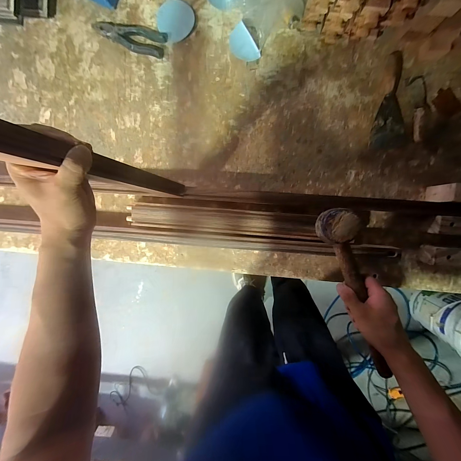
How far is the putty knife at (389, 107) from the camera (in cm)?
51.5
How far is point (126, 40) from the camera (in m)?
0.540
